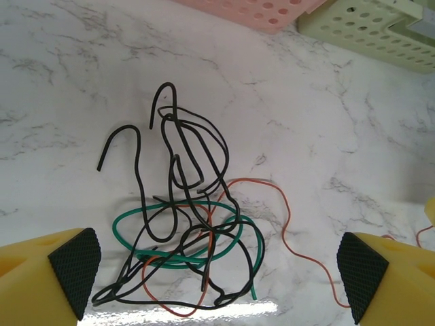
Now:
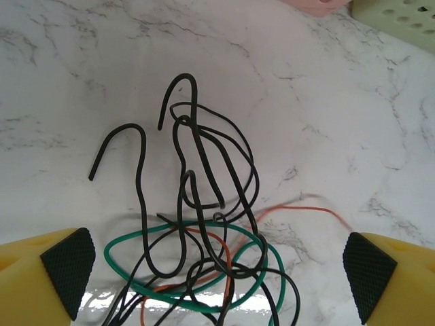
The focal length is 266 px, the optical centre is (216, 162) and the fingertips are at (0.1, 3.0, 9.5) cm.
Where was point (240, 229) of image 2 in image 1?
[222, 204]
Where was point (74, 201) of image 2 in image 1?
[86, 188]
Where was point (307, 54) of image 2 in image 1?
[265, 64]
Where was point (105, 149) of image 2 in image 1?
[109, 146]
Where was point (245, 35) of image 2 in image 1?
[213, 52]
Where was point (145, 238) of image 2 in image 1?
[145, 213]
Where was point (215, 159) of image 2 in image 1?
[195, 145]
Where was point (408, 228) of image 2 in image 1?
[367, 202]
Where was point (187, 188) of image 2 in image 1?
[176, 173]
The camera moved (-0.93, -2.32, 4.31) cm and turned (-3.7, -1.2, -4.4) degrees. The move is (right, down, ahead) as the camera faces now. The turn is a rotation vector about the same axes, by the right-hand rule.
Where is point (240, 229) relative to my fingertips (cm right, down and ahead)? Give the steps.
In image 1: (222, 204)
Lens distortion: small
With the camera's turn undone = (222, 204) rotated by (3.7, 1.2, 4.4) degrees = (225, 187)
Shift in y = 187 − 229 = -42 px
Pixels from centre = 187 − 162 = 25 px
Depth = (focal length × move down − pixels from centre × move ahead) / shift = (266 × (-2.32) − 25 × 4.31) / (-42) = (-617.12 − 107.75) / (-42) = -724.87 / (-42) = 17.3 cm
Right of the camera = (x − centre x) × depth / focal length = (240 − 216) × 17.3 / 266 = 1.6 cm
Down from the camera = (y − centre y) × depth / focal length = (229 − 162) × 17.3 / 266 = 4.4 cm
Offset = (right, down, depth) − fingertips = (1.6, 4.4, 17.3) − (0.1, 3.0, 9.5) = (1.5, 1.4, 7.8) cm
Between the fingers? no
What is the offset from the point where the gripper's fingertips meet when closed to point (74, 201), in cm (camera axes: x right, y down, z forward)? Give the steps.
In image 1: (86, 188)
Lens distortion: small
With the camera's turn undone = (86, 188) rotated by (3.7, 1.2, 4.4) degrees = (92, 161)
Shift in y = 161 − 201 = -40 px
Pixels from centre = 161 − 162 = -1 px
Depth = (focal length × move down − pixels from centre × move ahead) / shift = (266 × (-2.32) − (-1) × 4.31) / (-40) = (-617.12 − (-4.31)) / (-40) = -612.81 / (-40) = 15.3 cm
Right of the camera = (x − centre x) × depth / focal length = (74 − 216) × 15.3 / 266 = -8.2 cm
Down from the camera = (y − centre y) × depth / focal length = (201 − 162) × 15.3 / 266 = 2.2 cm
Offset = (right, down, depth) − fingertips = (-8.2, 2.2, 15.3) − (0.1, 3.0, 9.5) = (-8.3, -0.8, 5.8) cm
Between the fingers? no
